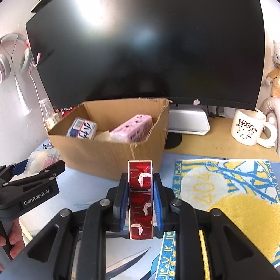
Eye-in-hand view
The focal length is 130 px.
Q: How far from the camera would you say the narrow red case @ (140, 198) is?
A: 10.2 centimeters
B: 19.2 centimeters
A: A
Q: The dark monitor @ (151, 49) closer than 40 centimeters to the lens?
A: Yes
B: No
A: A
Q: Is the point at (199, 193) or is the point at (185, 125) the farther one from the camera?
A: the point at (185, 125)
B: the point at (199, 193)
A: A
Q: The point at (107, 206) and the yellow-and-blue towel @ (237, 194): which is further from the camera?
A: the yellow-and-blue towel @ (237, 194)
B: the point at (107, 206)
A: A
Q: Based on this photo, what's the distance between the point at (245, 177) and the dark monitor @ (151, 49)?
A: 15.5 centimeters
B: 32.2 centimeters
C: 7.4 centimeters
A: B
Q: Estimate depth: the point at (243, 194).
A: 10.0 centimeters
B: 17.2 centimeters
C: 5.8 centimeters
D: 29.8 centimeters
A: B
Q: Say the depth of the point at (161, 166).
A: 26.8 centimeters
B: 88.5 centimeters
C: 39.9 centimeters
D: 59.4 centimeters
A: A
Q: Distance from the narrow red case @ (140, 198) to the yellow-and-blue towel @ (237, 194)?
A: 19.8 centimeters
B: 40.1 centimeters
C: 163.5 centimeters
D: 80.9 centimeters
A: A
